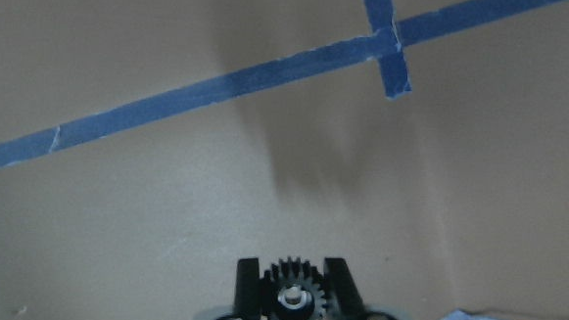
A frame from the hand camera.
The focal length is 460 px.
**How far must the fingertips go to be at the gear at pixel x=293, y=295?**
3 millimeters

